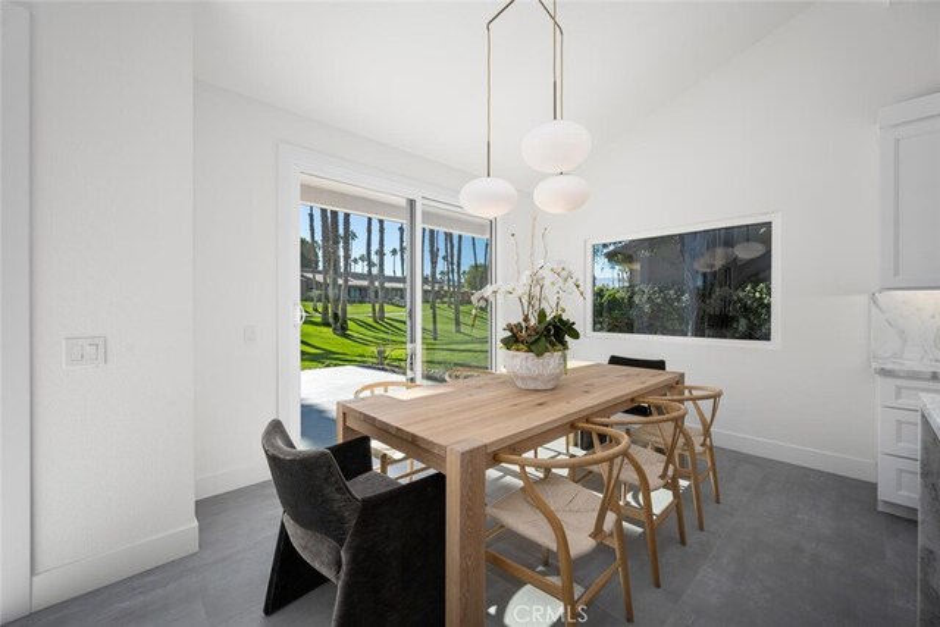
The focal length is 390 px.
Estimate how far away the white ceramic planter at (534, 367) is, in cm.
205.5
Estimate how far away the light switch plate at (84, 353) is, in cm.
169.5
